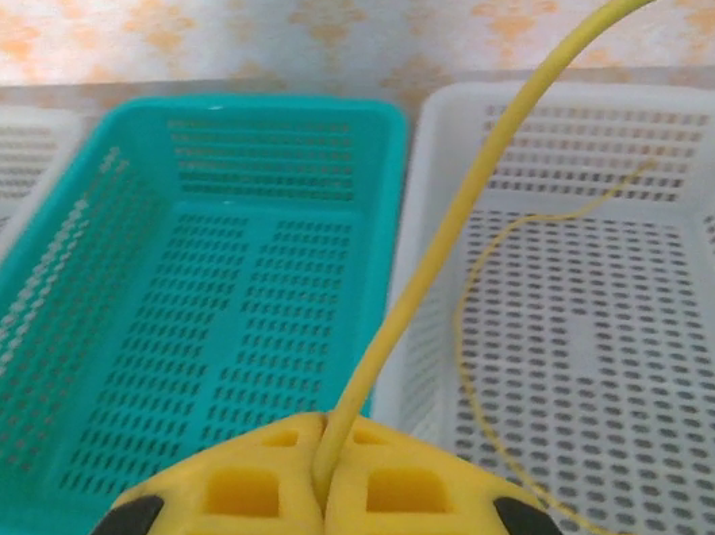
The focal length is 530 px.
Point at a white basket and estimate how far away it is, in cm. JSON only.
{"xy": [608, 322], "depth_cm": 39.0}
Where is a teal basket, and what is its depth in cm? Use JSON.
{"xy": [188, 299], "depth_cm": 44.8}
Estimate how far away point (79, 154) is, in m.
0.426
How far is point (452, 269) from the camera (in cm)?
42.5
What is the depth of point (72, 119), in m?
0.460
